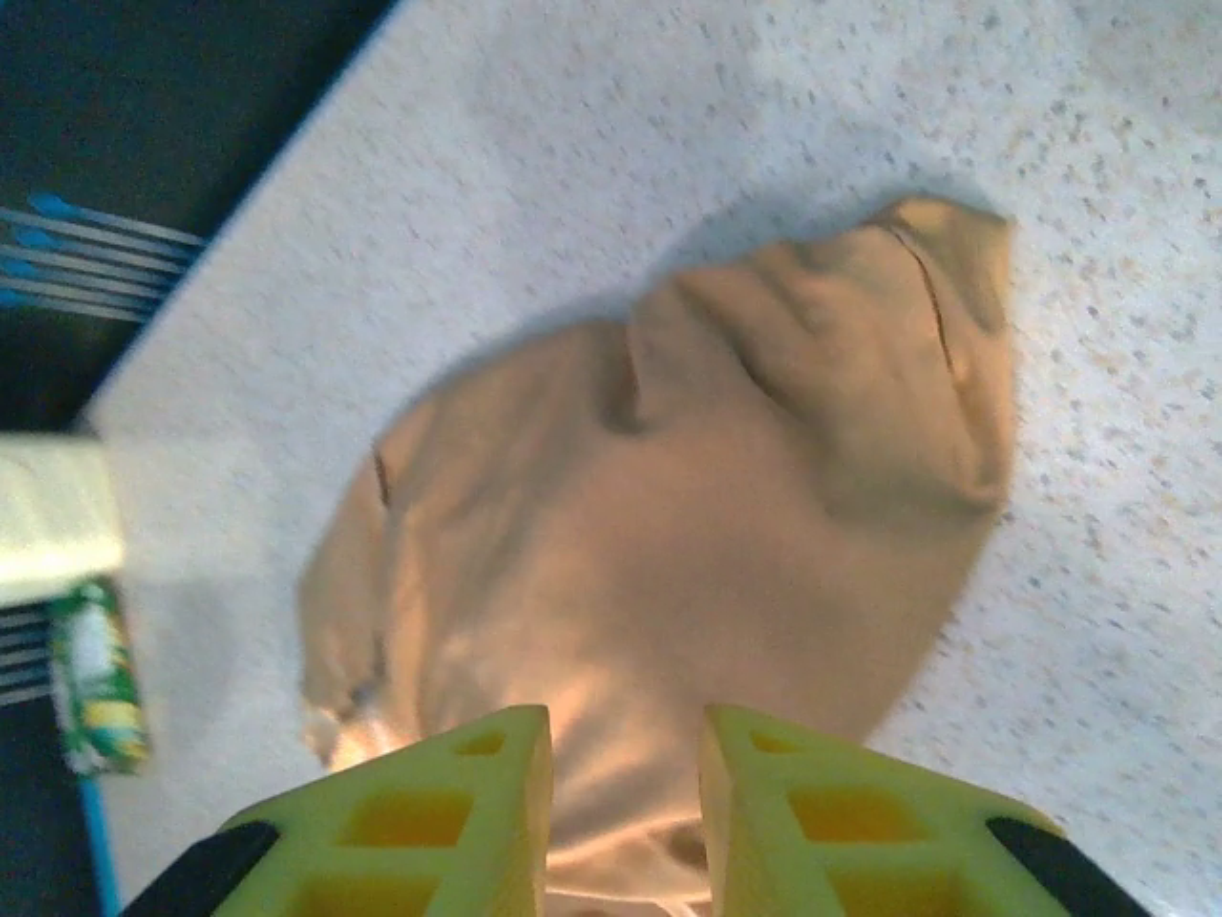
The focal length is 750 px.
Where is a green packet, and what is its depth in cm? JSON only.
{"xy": [96, 698], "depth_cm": 60.2}
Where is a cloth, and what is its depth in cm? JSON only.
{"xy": [728, 495], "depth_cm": 24.1}
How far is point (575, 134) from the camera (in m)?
0.318
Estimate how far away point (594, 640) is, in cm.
25.3
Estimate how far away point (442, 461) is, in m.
0.334
